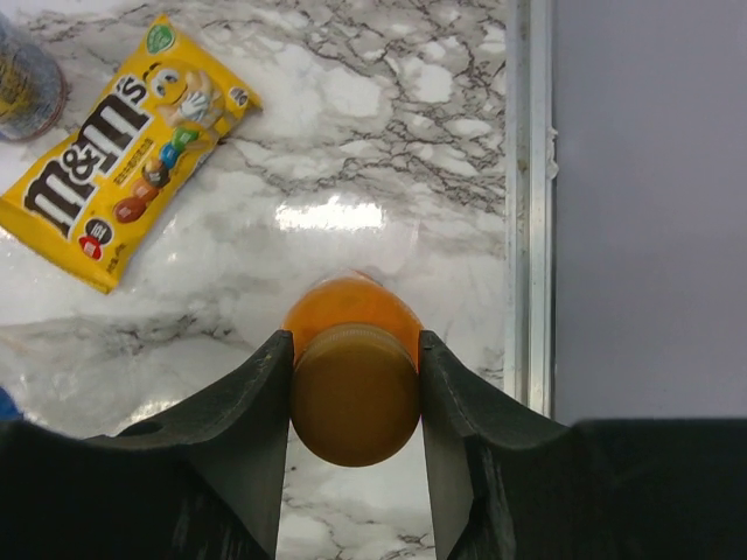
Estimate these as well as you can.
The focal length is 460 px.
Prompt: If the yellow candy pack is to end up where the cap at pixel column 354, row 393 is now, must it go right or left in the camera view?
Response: Right

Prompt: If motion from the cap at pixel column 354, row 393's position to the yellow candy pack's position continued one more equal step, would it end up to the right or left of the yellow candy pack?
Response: Left

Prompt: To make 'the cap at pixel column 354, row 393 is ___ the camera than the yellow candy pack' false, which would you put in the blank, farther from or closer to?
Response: Farther from

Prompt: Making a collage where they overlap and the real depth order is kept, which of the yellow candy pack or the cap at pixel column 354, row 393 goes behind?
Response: The yellow candy pack

